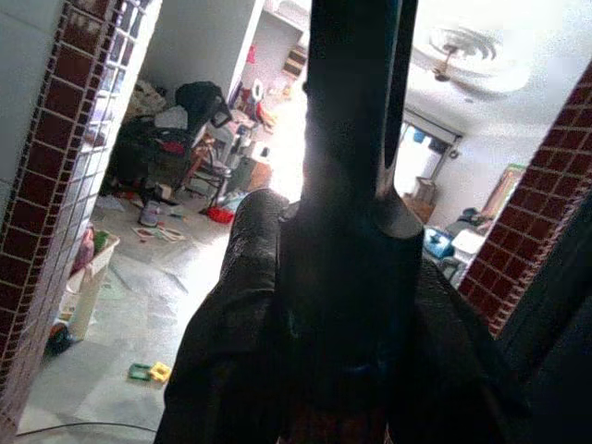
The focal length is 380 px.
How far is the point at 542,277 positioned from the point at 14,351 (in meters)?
0.998

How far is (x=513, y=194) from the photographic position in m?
0.835

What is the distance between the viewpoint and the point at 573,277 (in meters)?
0.712

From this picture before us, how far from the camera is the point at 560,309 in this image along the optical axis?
2.374ft

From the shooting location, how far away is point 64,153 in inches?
22.66

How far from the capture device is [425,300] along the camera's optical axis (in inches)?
2.48

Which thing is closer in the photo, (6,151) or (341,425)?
(341,425)

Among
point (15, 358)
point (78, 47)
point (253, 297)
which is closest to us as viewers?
point (253, 297)

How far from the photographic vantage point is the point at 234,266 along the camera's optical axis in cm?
7.0

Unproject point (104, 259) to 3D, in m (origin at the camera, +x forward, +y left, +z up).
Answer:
(1.150, 0.599, -0.119)

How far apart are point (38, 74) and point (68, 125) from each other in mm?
77

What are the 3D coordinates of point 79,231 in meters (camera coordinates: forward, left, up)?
(0.749, 0.440, -0.022)

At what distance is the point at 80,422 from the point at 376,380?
1.230m

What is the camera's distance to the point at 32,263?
24.43 inches

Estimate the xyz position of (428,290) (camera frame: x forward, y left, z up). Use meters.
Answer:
(0.065, -0.022, -0.012)

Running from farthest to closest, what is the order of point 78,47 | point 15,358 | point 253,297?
point 15,358 → point 78,47 → point 253,297

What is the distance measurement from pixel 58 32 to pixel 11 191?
25.2cm

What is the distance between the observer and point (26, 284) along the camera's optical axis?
0.631 metres

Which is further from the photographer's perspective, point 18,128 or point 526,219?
point 526,219

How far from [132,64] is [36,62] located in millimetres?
153

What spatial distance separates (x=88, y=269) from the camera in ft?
3.341

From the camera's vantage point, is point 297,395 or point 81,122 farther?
point 81,122

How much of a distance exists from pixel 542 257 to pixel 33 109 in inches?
36.40
